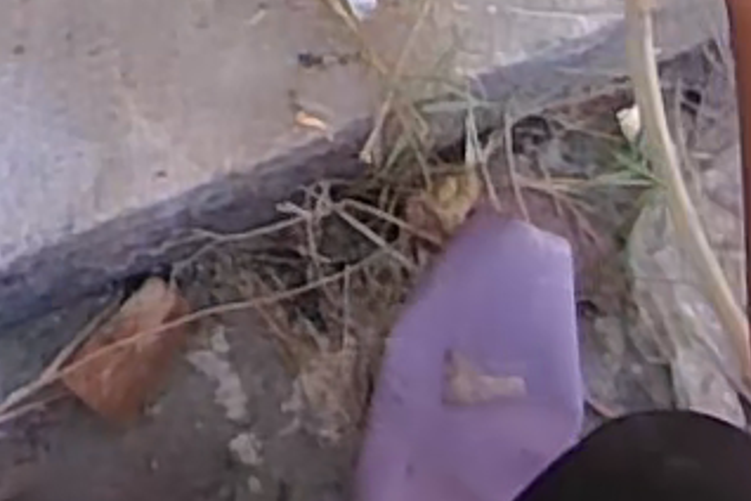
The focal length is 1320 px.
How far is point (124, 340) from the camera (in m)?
0.89
